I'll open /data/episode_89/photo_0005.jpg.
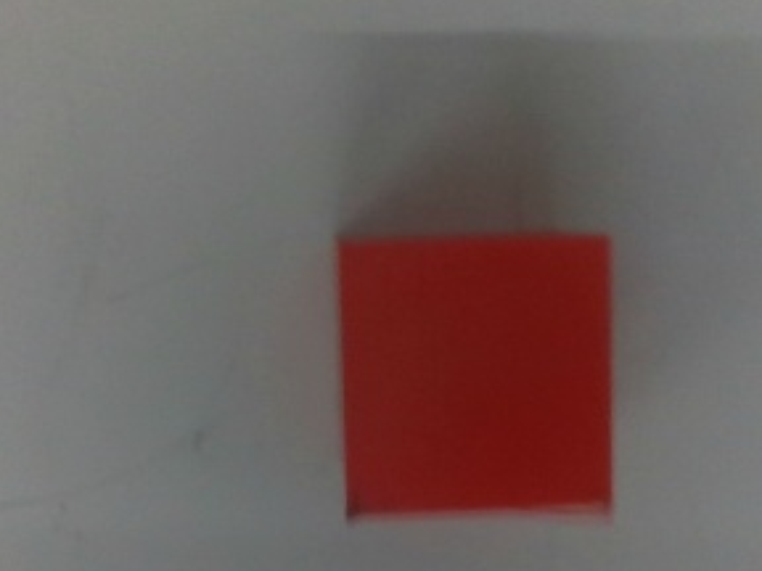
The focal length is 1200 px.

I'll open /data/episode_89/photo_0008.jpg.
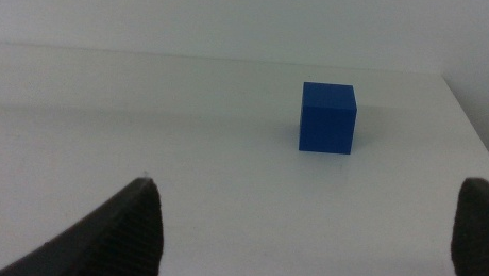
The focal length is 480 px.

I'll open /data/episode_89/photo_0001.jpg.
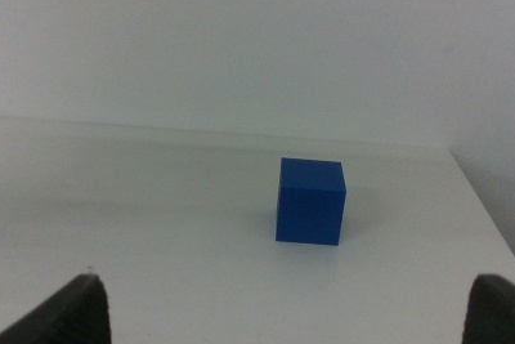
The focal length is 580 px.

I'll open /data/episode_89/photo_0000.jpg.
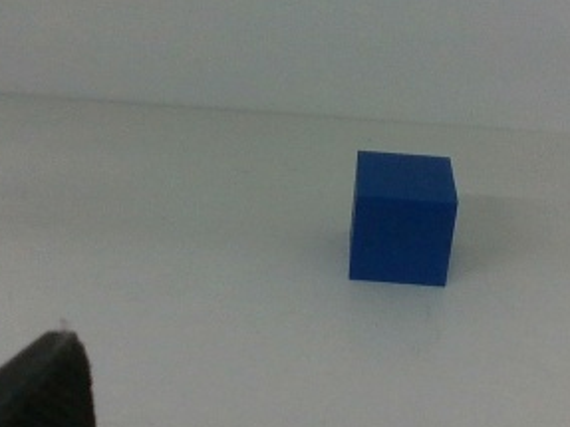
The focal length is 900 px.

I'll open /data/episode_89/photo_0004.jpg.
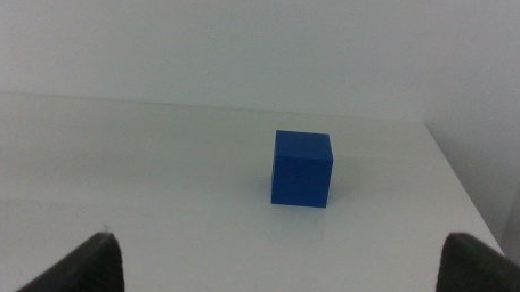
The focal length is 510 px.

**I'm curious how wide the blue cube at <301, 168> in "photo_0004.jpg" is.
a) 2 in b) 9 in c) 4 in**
a)

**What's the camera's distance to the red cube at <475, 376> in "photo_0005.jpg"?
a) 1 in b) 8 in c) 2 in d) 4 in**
b)

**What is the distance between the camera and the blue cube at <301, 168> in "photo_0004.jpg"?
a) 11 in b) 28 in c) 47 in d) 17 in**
d)

